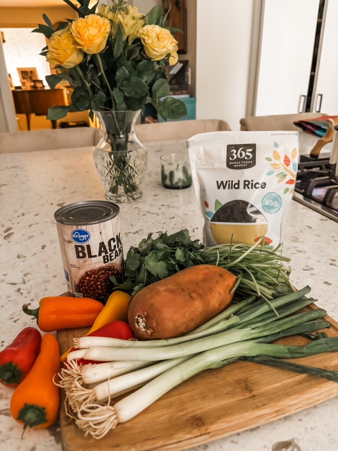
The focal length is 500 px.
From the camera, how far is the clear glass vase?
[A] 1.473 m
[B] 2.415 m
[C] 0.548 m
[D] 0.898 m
D
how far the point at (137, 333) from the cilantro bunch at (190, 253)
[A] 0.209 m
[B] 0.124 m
B
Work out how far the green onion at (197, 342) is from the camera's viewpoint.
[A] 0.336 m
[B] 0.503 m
B
